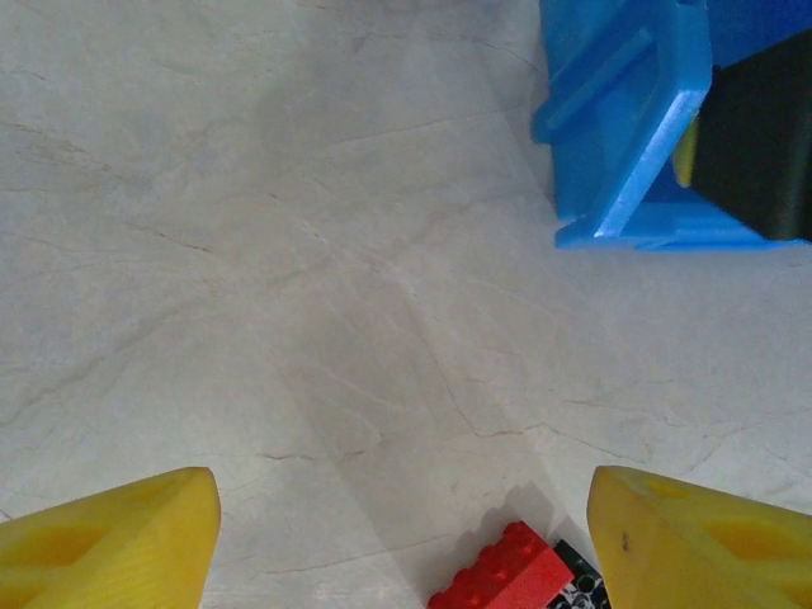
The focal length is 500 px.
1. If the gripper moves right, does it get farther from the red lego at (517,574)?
No.
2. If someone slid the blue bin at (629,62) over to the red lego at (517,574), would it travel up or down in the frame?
down
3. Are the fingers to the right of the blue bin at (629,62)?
No.
